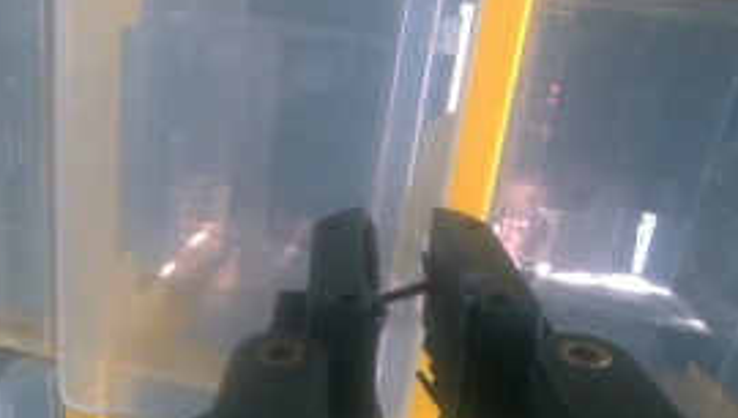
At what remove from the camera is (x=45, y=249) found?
0.492ft

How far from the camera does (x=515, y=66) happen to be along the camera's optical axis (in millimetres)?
131

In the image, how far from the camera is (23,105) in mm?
131

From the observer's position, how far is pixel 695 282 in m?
0.208

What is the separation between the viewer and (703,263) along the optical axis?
207mm

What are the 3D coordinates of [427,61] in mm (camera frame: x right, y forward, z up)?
(12, 123, 30)

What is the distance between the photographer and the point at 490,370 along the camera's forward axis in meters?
0.081

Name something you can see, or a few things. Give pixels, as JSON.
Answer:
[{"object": "clear drawer", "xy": [211, 135]}]

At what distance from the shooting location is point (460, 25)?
12.7cm

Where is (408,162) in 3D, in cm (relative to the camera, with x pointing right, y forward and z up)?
(0.7, 11.2, 0.9)

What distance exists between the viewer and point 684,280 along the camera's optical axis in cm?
20.9
